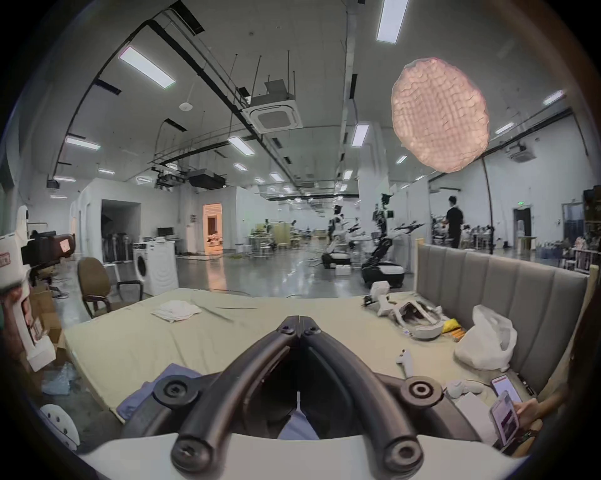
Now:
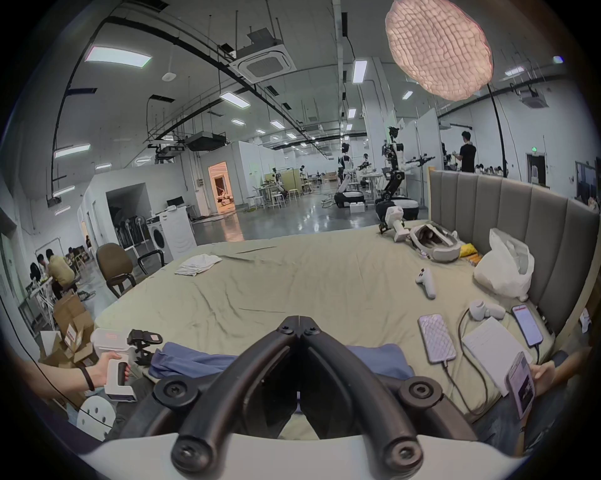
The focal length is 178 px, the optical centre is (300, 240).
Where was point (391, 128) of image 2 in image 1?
[383, 195]
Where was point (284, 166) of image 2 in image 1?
[276, 218]
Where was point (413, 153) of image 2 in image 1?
[402, 219]
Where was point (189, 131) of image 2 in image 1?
[193, 165]
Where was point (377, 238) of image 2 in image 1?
[361, 311]
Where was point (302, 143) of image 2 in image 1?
[297, 198]
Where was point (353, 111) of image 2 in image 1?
[349, 172]
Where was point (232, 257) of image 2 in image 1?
[212, 311]
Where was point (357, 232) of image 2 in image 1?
[341, 302]
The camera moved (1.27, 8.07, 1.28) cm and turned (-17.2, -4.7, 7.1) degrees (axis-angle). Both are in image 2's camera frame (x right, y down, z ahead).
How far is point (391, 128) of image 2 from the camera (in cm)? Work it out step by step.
In image 1: (383, 195)
Lens distortion: too large to triangulate
Depth ≈ 218.4 cm
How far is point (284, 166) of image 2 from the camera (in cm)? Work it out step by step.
In image 1: (276, 218)
Lens distortion: small
With the camera's turn undone = (276, 218) rotated by (17.2, 4.7, -7.1) degrees = (283, 163)
Shift in y = 163 - 166 = -3 px, too small to triangulate
Depth ≈ 737.9 cm
